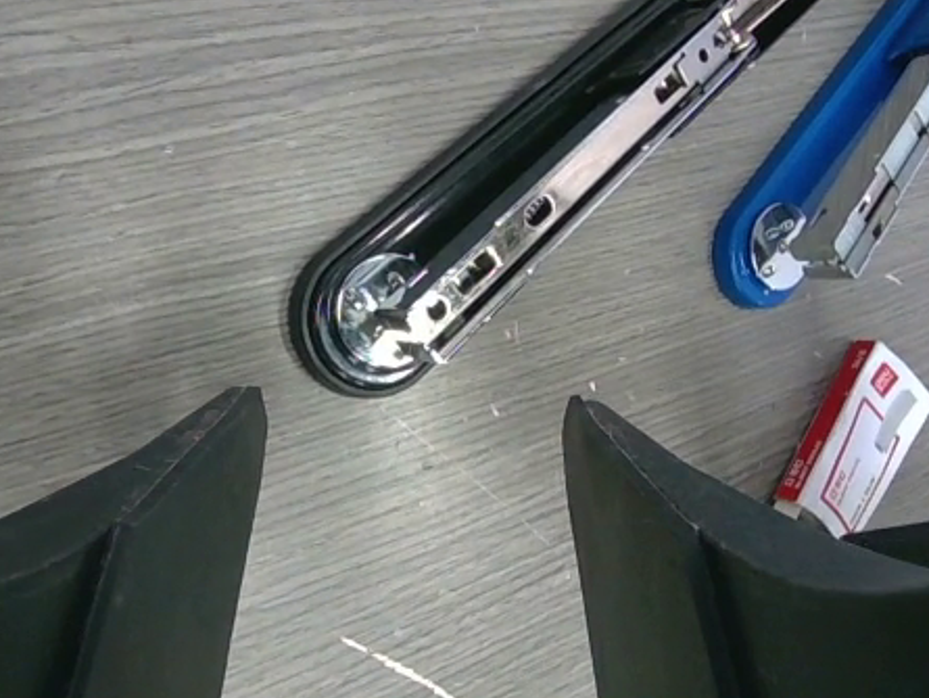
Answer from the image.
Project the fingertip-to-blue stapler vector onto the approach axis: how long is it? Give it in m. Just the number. 0.105
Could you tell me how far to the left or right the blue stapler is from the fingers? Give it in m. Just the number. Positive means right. 0.125
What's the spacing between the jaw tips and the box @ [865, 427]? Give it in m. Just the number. 0.209
